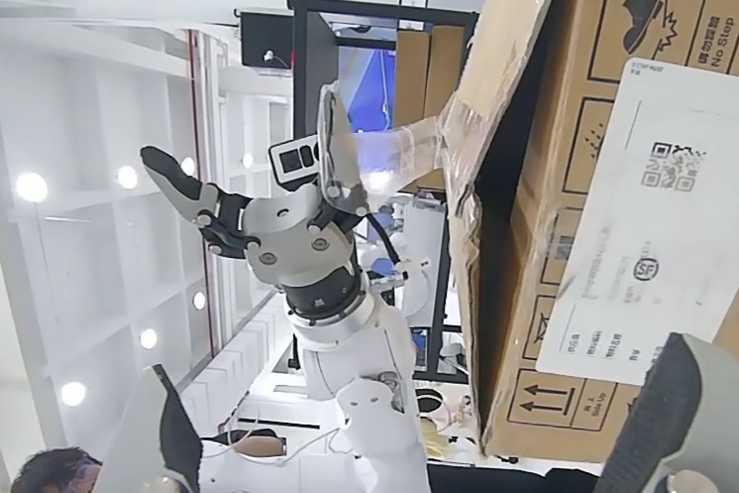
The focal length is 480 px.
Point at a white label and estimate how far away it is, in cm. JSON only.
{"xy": [699, 157], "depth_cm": 18.3}
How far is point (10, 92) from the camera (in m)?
3.770
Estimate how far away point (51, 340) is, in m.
4.014
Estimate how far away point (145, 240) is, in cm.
515.6
